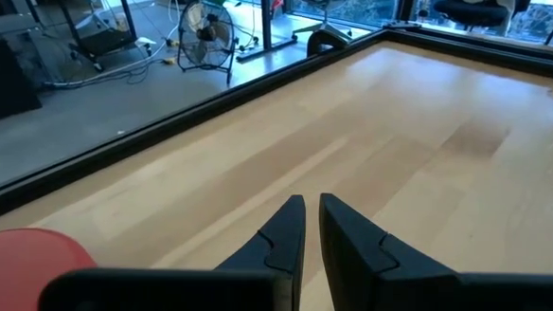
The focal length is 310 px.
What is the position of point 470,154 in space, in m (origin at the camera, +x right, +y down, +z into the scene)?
(0.216, -0.001, 0.341)

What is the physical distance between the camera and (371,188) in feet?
0.983

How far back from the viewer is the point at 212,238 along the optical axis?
25.6 centimetres

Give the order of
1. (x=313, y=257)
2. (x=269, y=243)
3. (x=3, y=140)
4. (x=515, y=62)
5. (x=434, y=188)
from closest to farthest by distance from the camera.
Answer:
(x=269, y=243)
(x=313, y=257)
(x=434, y=188)
(x=515, y=62)
(x=3, y=140)

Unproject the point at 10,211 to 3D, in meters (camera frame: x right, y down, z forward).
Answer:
(-0.249, 0.053, 0.283)

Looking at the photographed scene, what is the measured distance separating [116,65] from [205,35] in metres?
1.025

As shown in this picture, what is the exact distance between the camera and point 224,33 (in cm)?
266.8

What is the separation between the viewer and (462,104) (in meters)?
0.431

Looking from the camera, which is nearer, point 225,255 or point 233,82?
point 225,255

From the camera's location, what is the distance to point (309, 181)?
309 millimetres

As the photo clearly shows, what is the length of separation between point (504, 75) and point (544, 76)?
59 millimetres

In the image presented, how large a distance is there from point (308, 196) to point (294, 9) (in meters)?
3.948

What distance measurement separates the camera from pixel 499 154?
340 millimetres

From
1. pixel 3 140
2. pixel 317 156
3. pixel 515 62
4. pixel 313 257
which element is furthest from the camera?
pixel 3 140

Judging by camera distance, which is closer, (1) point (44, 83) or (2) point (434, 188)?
(2) point (434, 188)

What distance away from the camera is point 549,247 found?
242 millimetres

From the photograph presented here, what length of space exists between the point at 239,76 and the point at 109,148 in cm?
256.6

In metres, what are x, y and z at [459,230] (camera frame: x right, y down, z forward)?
(0.154, 0.063, 0.257)

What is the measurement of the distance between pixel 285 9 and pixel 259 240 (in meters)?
4.203

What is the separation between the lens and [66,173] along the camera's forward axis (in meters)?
0.310

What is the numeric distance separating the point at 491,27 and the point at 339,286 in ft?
10.440

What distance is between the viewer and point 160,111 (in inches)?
90.67

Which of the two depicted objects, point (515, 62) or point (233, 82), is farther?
point (233, 82)
